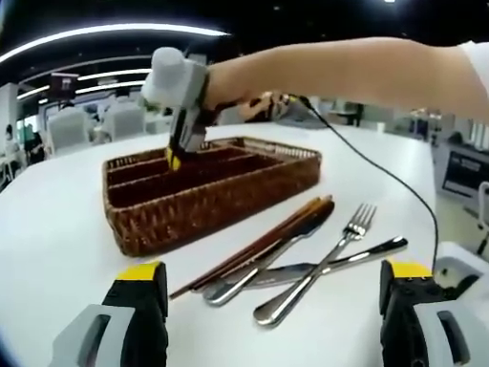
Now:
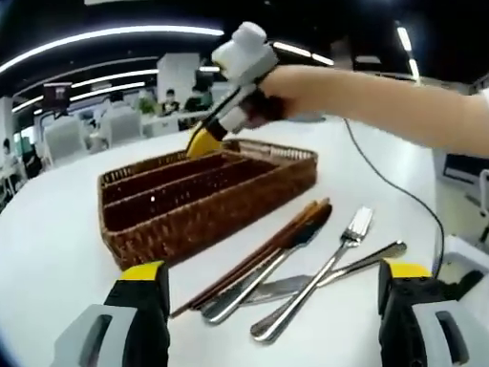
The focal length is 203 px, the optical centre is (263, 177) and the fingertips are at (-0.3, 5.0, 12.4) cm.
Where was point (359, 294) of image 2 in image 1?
[363, 284]
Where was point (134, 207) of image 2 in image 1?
[139, 190]
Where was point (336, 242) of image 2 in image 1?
[339, 234]
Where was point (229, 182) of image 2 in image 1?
[235, 172]
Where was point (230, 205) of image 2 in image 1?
[236, 193]
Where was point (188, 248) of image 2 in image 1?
[192, 232]
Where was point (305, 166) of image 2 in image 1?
[309, 164]
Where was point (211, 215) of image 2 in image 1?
[217, 201]
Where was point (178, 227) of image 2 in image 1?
[183, 210]
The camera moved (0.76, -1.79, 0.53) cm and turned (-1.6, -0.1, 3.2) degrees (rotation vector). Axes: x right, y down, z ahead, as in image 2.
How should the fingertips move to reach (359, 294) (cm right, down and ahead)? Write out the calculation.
Match in image 1: (363, 284)
Lens distortion: too large to triangulate
Depth ≈ 13.4 cm
Right of the camera ≈ 7.9 cm
Down from the camera ≈ 9.7 cm
Offset = (right, down, depth) − fingertips = (7.9, 9.7, 13.4) − (-0.3, 5.0, 12.4) = (8.2, 4.7, 1.0) cm
Would closing now pinch that exact spot? no
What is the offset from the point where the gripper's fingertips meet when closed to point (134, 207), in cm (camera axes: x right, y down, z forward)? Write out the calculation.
Match in image 1: (139, 190)
Lens distortion: too large to triangulate
Depth ≈ 21.6 cm
Right of the camera ≈ -16.4 cm
Down from the camera ≈ 3.8 cm
Offset = (right, down, depth) − fingertips = (-16.4, 3.8, 21.6) − (-0.3, 5.0, 12.4) = (-16.1, -1.2, 9.2) cm
Would closing now pinch that exact spot? no
